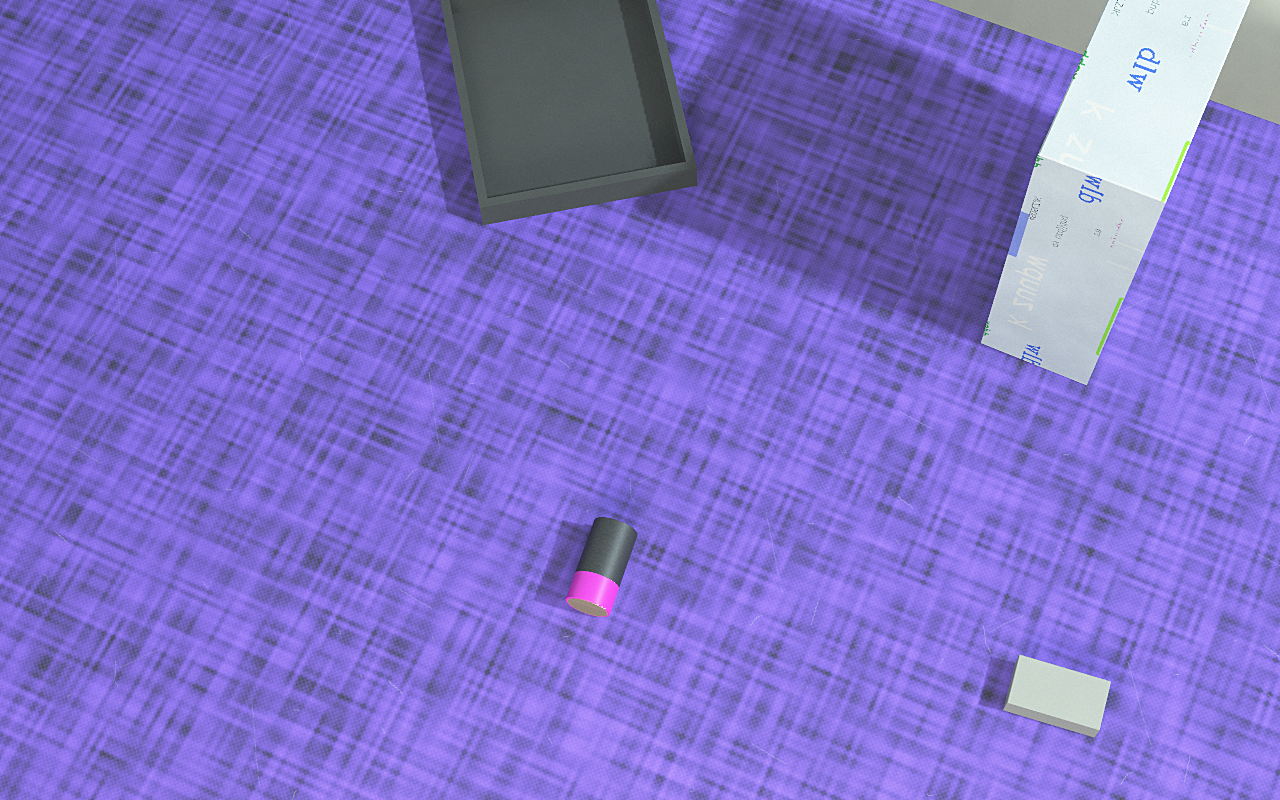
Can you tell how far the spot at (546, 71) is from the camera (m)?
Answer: 1.262 m
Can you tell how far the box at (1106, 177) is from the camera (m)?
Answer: 0.977 m
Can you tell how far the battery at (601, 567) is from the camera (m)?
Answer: 1.102 m
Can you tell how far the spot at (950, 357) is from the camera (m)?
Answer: 1.177 m
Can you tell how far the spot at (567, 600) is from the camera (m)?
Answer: 1.107 m
